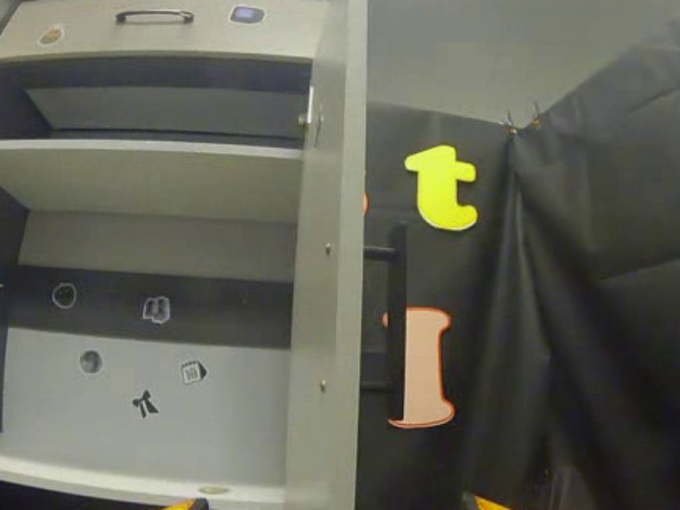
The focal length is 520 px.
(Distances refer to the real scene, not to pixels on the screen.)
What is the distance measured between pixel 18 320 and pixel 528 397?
1.08 meters

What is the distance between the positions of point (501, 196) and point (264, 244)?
0.77 metres

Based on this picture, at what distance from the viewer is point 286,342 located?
793 mm

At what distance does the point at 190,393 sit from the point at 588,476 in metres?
0.82

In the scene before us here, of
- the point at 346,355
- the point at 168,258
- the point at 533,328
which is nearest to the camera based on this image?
the point at 346,355

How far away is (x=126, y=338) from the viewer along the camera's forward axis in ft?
2.45

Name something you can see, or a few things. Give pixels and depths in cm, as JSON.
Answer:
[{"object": "open shoe cabinet", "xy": [148, 185], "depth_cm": 70.3}]

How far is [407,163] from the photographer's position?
1316 millimetres

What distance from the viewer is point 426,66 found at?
1.46 meters

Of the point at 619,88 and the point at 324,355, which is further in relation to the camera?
the point at 619,88

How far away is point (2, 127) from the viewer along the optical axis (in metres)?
0.64

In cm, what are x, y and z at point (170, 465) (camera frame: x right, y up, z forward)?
(-26.9, -37.1, 69.5)

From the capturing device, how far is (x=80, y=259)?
2.538ft

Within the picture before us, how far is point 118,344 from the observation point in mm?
742

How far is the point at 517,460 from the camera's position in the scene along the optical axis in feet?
3.39

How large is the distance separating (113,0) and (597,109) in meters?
1.00

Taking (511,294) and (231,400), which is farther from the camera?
(511,294)

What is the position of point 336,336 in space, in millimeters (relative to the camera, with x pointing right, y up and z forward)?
(-2, -50, 271)
